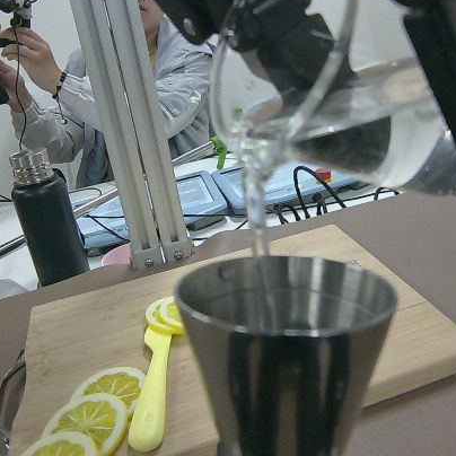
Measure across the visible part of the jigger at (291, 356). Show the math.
Real size: about 3.8 cm
Opposite edges: (195, 356), (377, 356)
Size in the image = 377 - 195 = 182 px
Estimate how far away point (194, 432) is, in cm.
33.5
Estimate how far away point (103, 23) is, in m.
0.50
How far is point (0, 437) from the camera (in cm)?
38.4
